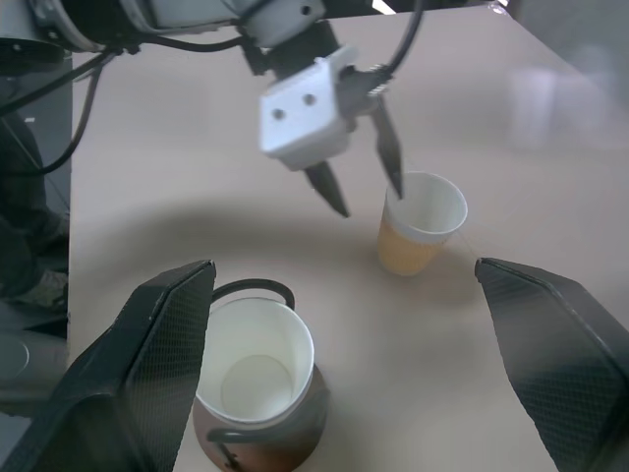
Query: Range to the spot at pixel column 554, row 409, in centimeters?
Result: I'd say 7.2 cm.
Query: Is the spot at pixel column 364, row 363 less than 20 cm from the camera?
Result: no
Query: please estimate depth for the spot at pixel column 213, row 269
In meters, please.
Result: Close to 0.100 m.
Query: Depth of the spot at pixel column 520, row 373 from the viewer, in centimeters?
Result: Somewhere near 8.2 cm.
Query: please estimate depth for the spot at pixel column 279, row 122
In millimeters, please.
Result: The depth is 202 mm.
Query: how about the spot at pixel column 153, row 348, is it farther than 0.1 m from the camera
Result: no
